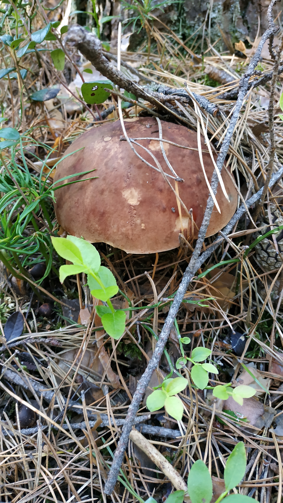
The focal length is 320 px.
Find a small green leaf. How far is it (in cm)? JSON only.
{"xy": [235, 467], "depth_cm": 15.8}
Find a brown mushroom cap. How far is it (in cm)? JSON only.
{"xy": [137, 188], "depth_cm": 21.7}
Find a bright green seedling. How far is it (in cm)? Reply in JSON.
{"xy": [94, 279], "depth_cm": 17.7}
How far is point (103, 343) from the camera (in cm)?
23.6
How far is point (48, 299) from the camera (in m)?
0.277
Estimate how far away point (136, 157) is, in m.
0.226
